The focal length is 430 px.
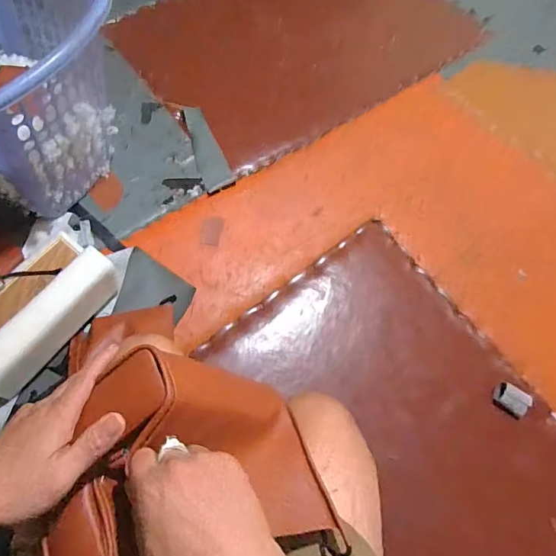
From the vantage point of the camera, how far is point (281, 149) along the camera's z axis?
1062 mm

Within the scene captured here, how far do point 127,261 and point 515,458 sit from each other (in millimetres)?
766

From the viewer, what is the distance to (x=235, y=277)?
0.916 metres

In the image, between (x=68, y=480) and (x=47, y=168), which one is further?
(x=47, y=168)

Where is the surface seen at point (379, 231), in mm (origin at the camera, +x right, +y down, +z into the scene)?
(210, -114, 1014)

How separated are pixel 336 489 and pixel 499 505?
1.325 ft

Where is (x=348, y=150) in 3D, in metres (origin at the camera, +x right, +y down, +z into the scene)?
(0.163, -0.318, 1.071)

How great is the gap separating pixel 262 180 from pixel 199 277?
0.922 feet

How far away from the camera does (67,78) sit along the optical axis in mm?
613

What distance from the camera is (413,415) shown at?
87.5 centimetres

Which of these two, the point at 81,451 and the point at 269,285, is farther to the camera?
the point at 269,285

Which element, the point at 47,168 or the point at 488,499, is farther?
the point at 488,499

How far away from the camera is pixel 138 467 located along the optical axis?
0.354 metres

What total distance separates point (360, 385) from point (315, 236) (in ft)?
1.011

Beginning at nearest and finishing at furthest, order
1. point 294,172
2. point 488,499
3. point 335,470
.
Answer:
point 335,470, point 488,499, point 294,172

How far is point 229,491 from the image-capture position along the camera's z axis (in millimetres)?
346

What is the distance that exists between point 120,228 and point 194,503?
0.701m

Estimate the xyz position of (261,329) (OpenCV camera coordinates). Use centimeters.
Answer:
(-4.3, 9.3, 90.3)

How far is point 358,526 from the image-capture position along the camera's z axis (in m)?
0.548

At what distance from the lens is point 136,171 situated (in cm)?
96.5

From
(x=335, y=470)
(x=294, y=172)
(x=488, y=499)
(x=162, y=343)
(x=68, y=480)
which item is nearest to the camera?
(x=68, y=480)

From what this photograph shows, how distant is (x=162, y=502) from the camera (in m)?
0.325

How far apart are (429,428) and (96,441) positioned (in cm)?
65.9
